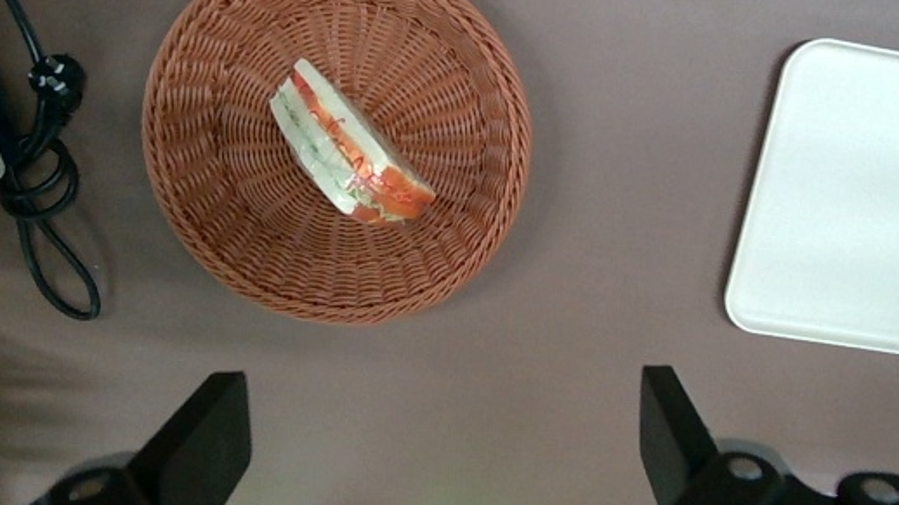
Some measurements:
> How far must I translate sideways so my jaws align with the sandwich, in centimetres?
left: 10.2 centimeters
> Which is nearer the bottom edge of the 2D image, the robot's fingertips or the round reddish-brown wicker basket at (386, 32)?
the robot's fingertips
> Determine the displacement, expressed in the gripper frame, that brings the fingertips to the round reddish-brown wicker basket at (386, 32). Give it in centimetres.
left: 10.1 centimeters, then up: 8.6 centimeters, then forward: 38.7 centimeters
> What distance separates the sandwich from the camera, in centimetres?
approximately 44.5 centimeters
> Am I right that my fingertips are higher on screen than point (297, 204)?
no
